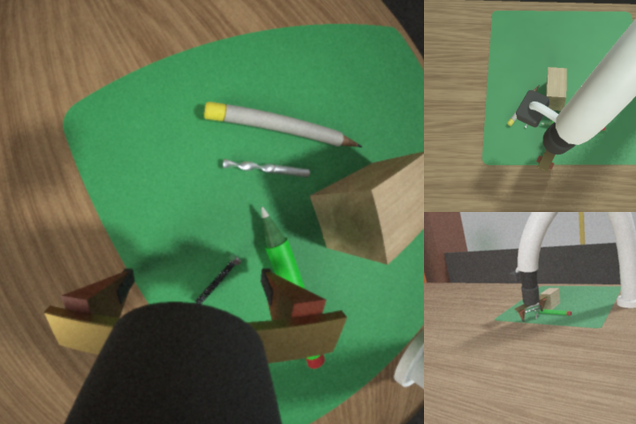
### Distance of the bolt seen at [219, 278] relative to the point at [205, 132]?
roughly 9.2 cm

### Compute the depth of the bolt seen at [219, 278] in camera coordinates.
About 13.2 cm.

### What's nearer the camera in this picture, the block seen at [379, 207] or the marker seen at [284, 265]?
The block, by the look of it.

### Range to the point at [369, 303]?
Estimated at 15.6 cm.

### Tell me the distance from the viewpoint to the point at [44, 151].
It's roughly 12.2 cm from the lens.

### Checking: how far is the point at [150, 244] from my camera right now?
Maybe 13.2 cm.

